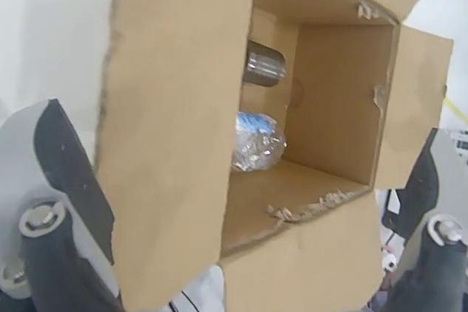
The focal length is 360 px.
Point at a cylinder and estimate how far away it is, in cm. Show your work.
Position in the image: (266, 64)
Opposite edges: (261, 86), (268, 48)
Apparent size = √((268 − 261)² + (86 − 48)²) = 39 px
Real size ≈ 4.9 cm
Depth = focal length × real size ÷ apparent size = 360 × 4.9 ÷ 39 = 45.2 cm
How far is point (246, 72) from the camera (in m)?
0.427
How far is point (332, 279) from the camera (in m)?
0.377
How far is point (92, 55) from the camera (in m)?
0.325
